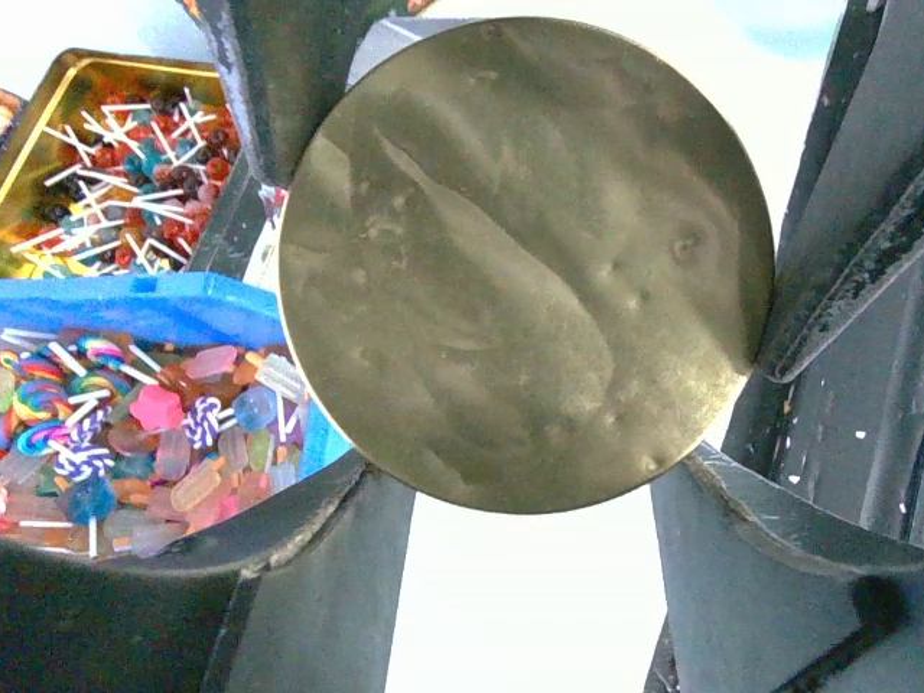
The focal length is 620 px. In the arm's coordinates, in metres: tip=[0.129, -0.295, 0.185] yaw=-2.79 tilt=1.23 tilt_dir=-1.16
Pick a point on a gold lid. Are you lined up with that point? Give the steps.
Gold lid: at (526, 267)
Where the gripper would land if lowered vertically: (535, 421)
Error right in the image ≈ 0.010 m
Error up in the image ≈ 0.011 m
Image right, in the arm's axes = (cos(yaw), sin(yaw)) = (cos(-2.79), sin(-2.79)) = (-0.939, -0.344)
Image up, in the arm's axes = (-sin(yaw), cos(yaw)) = (0.344, -0.939)
Move = error right * image right + error up * image up = 0.010 * (-0.939, -0.344) + 0.011 * (0.344, -0.939) = (-0.006, -0.014) m
New position = tip + move = (0.129, -0.295) + (-0.006, -0.014) = (0.123, -0.309) m
Length of the move = sqrt((-0.006)^2 + (-0.014)^2) = 0.015 m
Lined up (within 0.02 m)? 0.015 < 0.02, so yes
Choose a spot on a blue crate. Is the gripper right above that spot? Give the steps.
Blue crate: at (191, 309)
Where the gripper would land if lowered vertically: (535, 421)
Error right in the image ≈ -0.169 m
Error up in the image ≈ 0.076 m
Image right, in the arm's axes = (cos(yaw), sin(yaw)) = (cos(-2.79), sin(-2.79)) = (-0.939, -0.344)
Image up, in the arm's axes = (-sin(yaw), cos(yaw)) = (0.344, -0.939)
Move = error right * image right + error up * image up = -0.169 * (-0.939, -0.344) + 0.076 * (0.344, -0.939) = (0.185, -0.013) m
New position = tip + move = (0.129, -0.295) + (0.185, -0.013) = (0.314, -0.308) m
Length of the move = sqrt(0.185^2 + (-0.013)^2) = 0.185 m
Lined up (within 0.02 m)? 0.185 >= 0.02, so no
